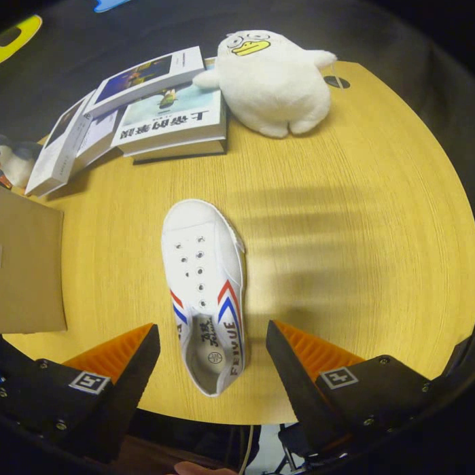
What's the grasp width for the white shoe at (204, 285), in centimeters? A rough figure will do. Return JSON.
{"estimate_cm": 8}
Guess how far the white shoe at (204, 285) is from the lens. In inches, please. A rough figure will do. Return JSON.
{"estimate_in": 9}
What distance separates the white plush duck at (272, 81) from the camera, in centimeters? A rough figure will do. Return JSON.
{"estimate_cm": 19}
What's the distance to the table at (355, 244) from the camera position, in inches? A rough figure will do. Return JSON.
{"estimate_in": 9}
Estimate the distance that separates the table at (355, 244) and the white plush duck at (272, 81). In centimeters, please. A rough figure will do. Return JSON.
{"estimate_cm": 24}
